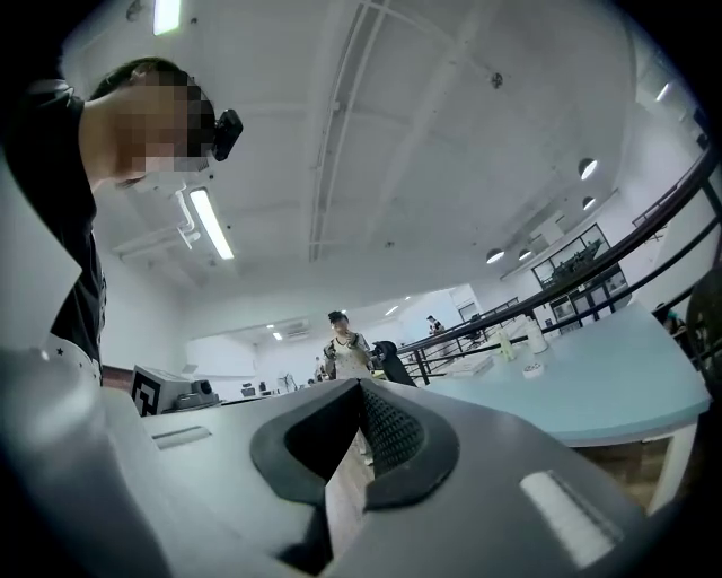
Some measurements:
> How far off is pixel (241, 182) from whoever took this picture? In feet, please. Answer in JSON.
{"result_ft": 5.7}
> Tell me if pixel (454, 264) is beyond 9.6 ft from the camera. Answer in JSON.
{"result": true}
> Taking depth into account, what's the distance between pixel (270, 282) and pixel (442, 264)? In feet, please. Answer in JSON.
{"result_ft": 15.0}
